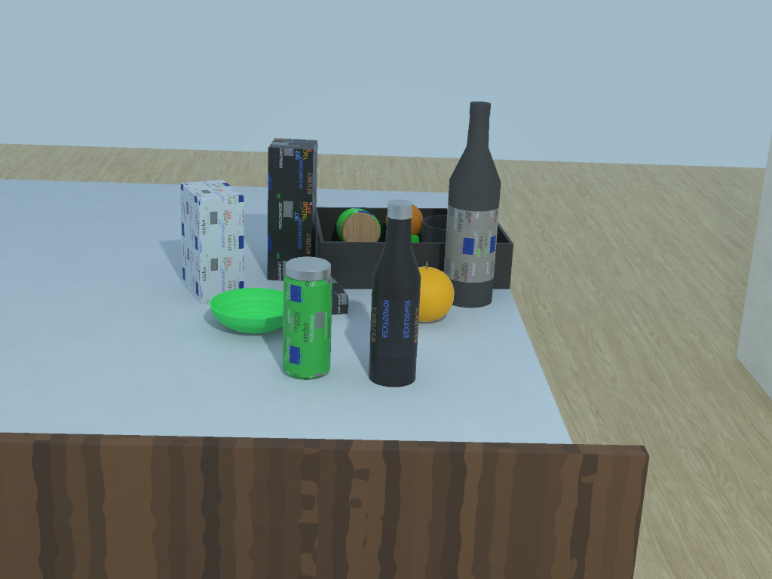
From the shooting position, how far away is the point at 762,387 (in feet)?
11.265

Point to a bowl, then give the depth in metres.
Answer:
(249, 308), 1.634 metres

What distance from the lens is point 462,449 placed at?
40.20 inches

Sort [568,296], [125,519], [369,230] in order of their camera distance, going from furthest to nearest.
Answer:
[568,296], [369,230], [125,519]

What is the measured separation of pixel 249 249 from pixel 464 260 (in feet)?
1.404

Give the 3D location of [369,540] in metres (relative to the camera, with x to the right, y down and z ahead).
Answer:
(-0.016, 0.231, 1.044)

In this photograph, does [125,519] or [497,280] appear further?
[497,280]

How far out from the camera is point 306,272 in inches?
54.38

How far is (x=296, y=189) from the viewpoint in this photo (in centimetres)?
173.1

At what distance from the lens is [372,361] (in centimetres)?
142.8

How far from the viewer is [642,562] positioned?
2.524m

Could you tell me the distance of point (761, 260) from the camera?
3.473 meters

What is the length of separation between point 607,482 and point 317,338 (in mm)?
489

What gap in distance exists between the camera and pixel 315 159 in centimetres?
175.4

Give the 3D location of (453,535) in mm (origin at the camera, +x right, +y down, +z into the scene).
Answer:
(62, 227, 1046)

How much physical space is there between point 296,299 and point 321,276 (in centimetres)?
4.2

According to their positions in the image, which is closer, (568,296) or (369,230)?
(369,230)

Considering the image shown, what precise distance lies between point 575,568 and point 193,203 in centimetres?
83.5
